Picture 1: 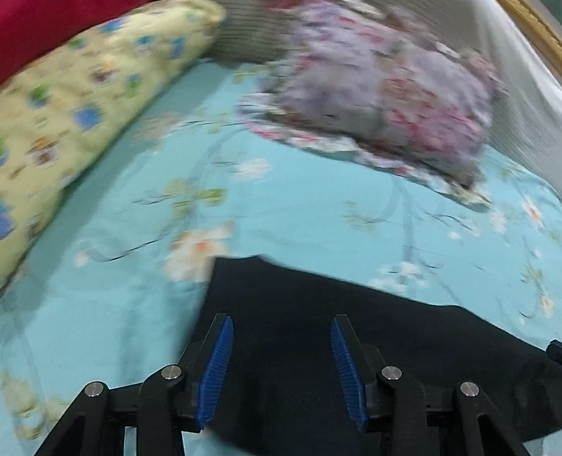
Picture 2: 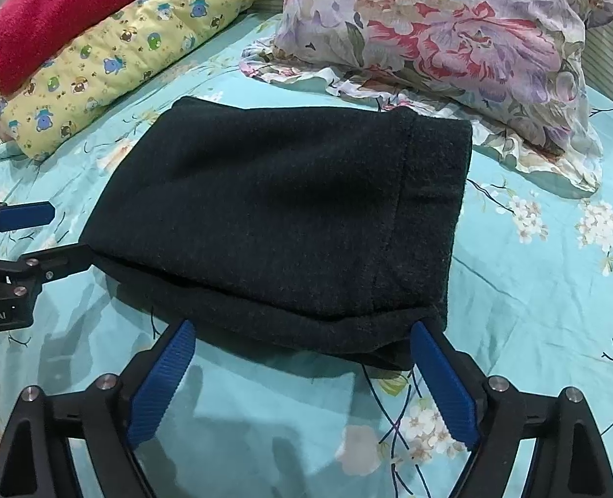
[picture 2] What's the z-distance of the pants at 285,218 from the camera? The scene depth at the pants at 285,218 is 5.9 inches.
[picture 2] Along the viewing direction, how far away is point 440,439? Measured from the camera, point 440,439 is 5.3 inches away.
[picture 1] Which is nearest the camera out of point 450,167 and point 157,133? Between point 157,133 and point 450,167, the nearer to the camera turns out to be point 157,133.
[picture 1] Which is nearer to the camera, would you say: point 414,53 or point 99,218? Checking point 414,53 against point 99,218, the one with less depth is point 99,218.
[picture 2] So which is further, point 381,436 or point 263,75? Of the two, point 381,436 and point 263,75, the farther is point 263,75.
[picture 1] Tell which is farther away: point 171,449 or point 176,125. When point 171,449 and point 176,125 are compared by camera distance, the farther is point 176,125.
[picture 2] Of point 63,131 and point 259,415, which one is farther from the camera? As for point 259,415 and point 63,131, the farther away is point 63,131.
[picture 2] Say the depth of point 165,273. In camera coordinates, point 165,273 has a depth of 6.3 inches.
